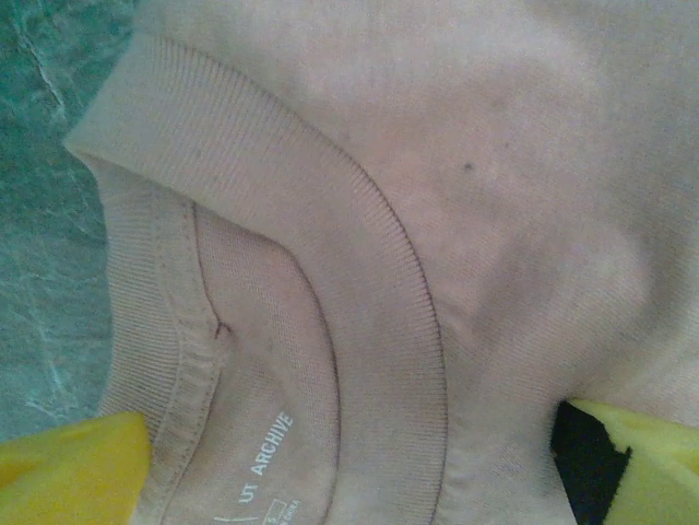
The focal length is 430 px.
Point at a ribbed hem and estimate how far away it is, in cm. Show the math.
Pixel: (176, 117)
Edge pixels: (133, 38), (440, 482)
Apparent span = sqrt((440 - 133)^2 + (482 - 38)^2) = 540 px
Physical span: about 11.6 cm
Depth = focal length * physical span / apparent span = 430 * 11.6 / 540 = 9.2 cm
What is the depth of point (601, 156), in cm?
8.7
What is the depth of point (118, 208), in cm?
9.4
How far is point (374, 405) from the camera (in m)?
0.10
